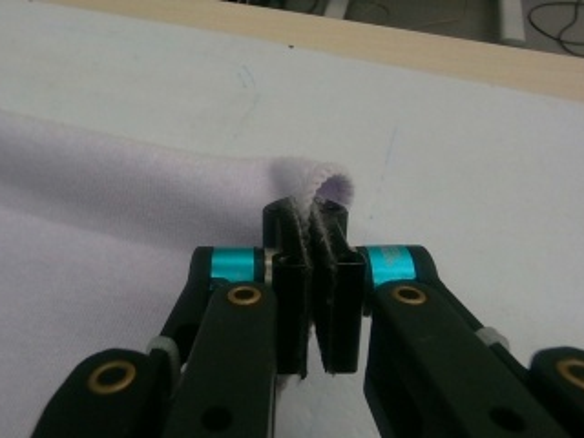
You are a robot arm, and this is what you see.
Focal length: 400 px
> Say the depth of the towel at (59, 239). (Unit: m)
About 0.153 m.
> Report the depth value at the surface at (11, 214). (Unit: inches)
It's roughly 6.3 in from the lens.
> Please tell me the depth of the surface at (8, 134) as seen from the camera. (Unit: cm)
About 15.7 cm from the camera.
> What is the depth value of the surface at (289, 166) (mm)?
I'd say 112 mm.
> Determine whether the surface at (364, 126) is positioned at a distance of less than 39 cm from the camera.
yes
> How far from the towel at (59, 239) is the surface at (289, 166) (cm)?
I get 10.4 cm.
